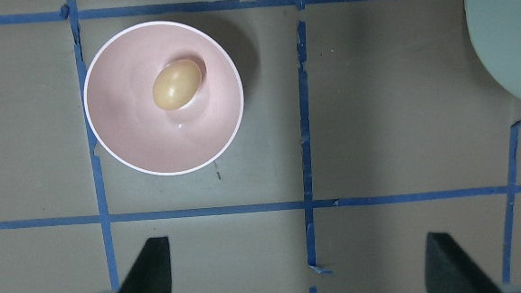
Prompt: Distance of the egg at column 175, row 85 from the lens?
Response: 0.429 metres.

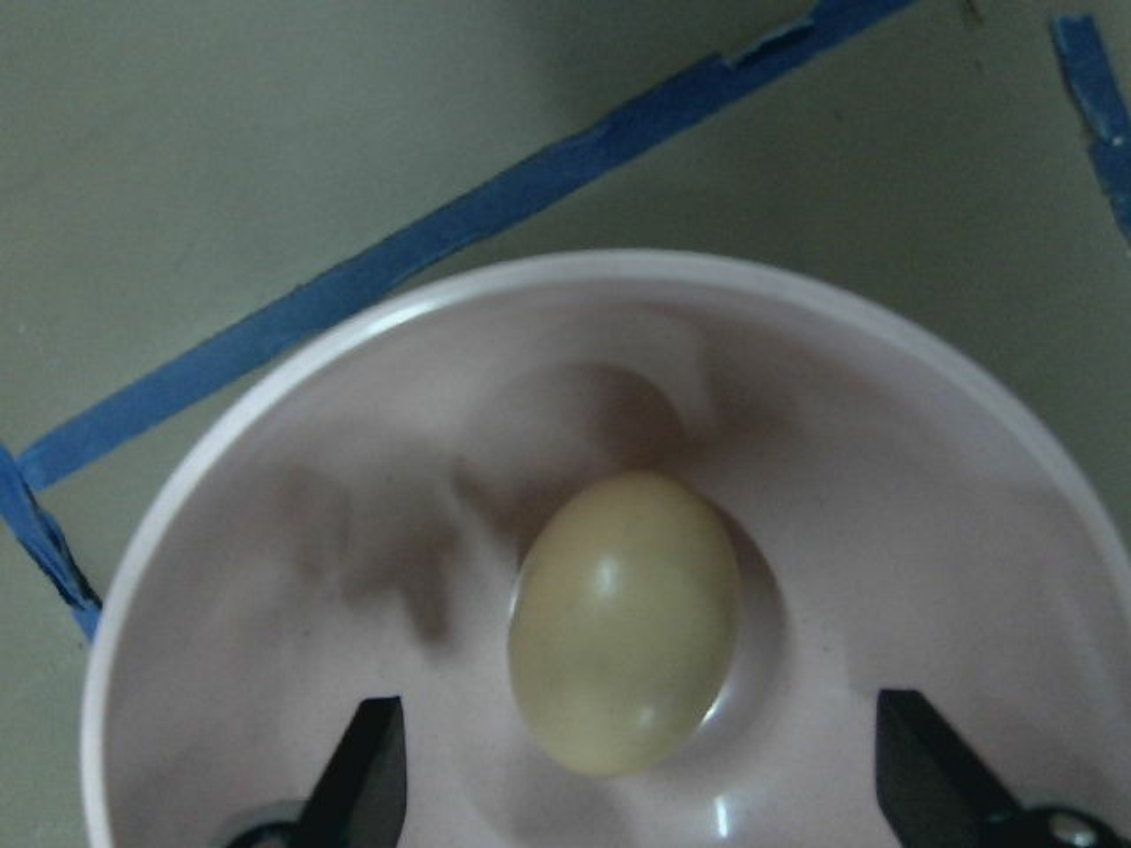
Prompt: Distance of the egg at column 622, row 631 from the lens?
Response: 0.145 metres.

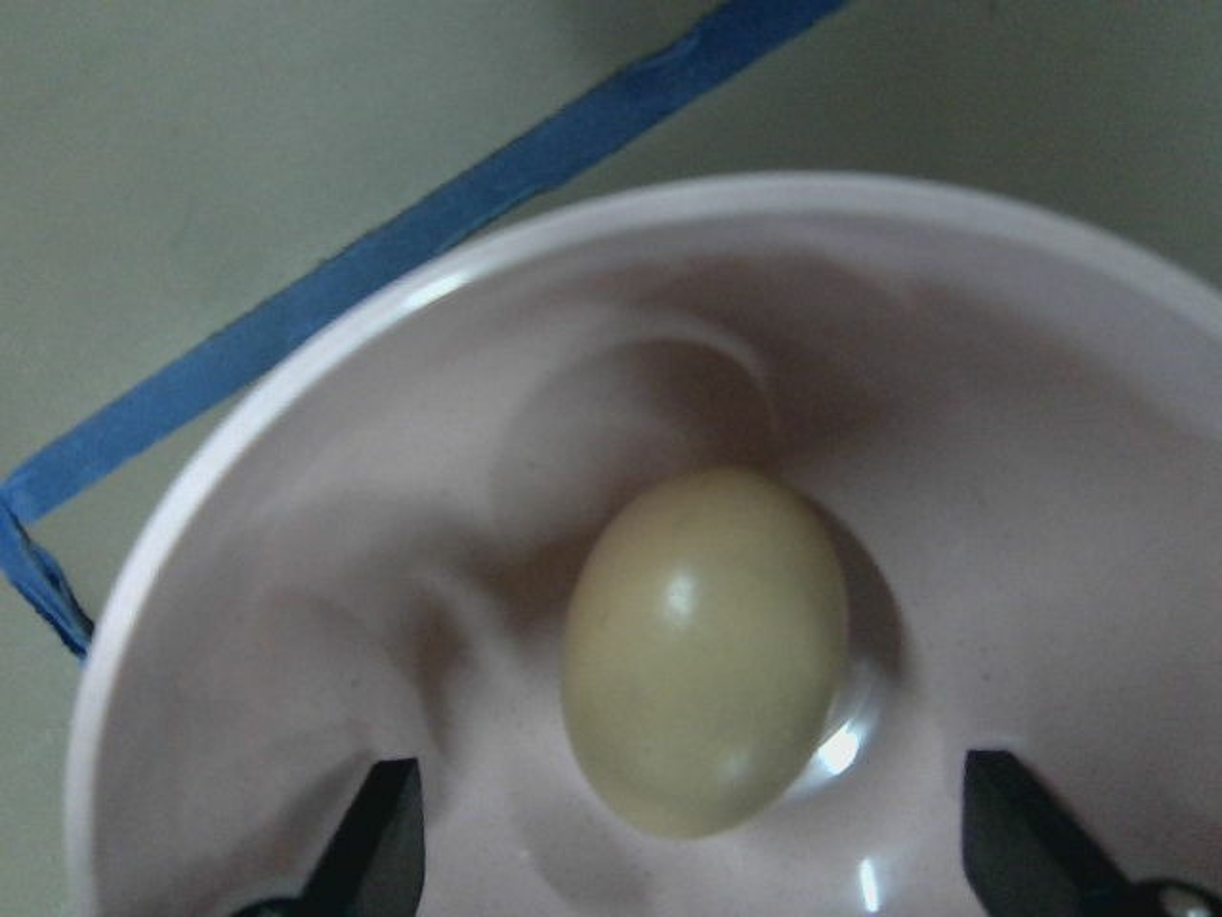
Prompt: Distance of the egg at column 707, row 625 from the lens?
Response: 0.127 metres.

